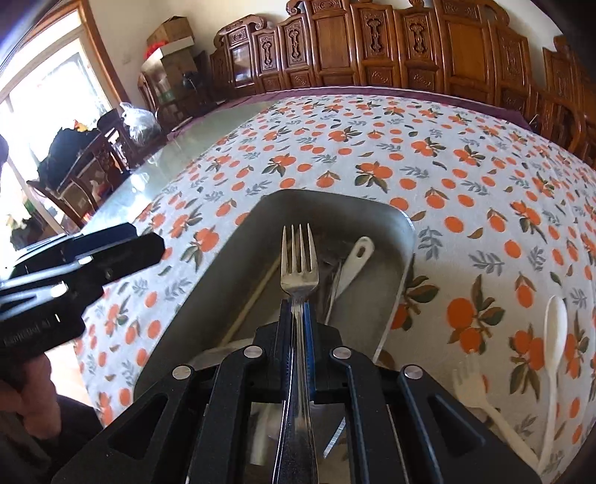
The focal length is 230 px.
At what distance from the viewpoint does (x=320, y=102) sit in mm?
492

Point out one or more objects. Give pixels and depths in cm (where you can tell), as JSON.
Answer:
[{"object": "steel fork", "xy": [299, 283], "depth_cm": 14.1}, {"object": "metal tray", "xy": [395, 230], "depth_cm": 15.3}, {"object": "window", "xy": [53, 93]}, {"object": "white utensil", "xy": [355, 261], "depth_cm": 17.5}, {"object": "white plastic spoon", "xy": [555, 328]}, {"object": "white plastic fork", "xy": [473, 383], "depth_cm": 10.2}]

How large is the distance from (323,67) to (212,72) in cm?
102.0

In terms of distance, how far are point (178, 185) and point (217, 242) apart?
223mm

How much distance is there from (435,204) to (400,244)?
96 millimetres

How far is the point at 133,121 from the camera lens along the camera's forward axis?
1228mm

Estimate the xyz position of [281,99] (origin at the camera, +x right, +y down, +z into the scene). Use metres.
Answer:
(-0.046, -0.459, 0.587)

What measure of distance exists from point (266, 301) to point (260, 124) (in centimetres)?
45.1

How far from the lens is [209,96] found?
55.63 inches

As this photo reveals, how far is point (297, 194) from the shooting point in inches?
7.18

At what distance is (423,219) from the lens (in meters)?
0.197

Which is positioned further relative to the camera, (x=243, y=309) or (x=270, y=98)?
(x=270, y=98)

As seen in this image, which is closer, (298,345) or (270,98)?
(298,345)

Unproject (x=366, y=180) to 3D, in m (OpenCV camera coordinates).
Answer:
(0.082, -0.084, 0.252)

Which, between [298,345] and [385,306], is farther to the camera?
[385,306]

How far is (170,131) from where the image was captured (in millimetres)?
1302

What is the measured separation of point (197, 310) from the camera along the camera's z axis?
0.148 metres

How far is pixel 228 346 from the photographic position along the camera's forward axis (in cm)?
15.7
